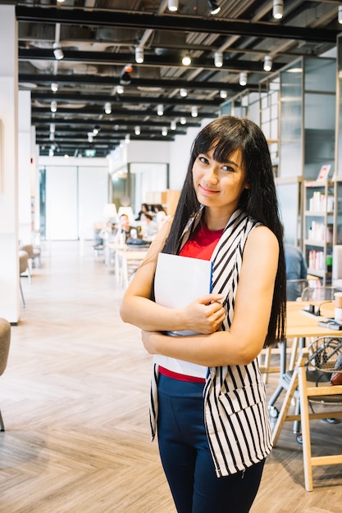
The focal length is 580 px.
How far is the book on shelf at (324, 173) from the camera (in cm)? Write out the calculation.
Endpoints: (326, 164), (321, 180)
Physical size ~ 27.3 cm
Size in the image = sqrt((326 - 321)**2 + (180 - 164)**2) = 17 px
Distance = focal length * physical size / size in the image = 580 * 27.3 / 17 = 931.4 cm
